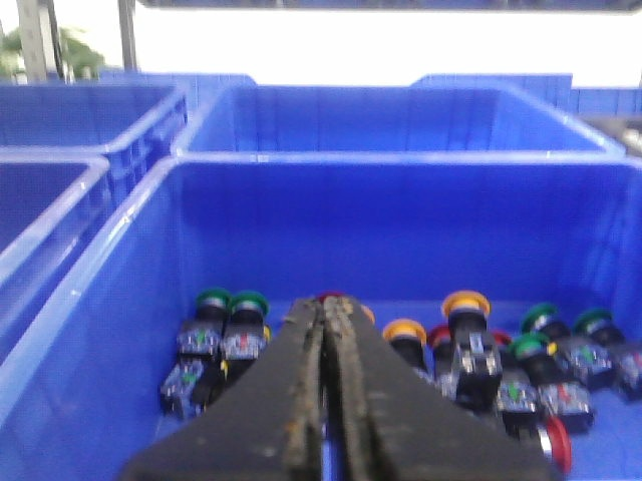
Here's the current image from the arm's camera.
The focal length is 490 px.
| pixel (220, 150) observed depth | 24 inches. |
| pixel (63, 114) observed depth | 27 inches. |
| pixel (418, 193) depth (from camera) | 17 inches. |
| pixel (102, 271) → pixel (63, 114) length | 20 inches. |
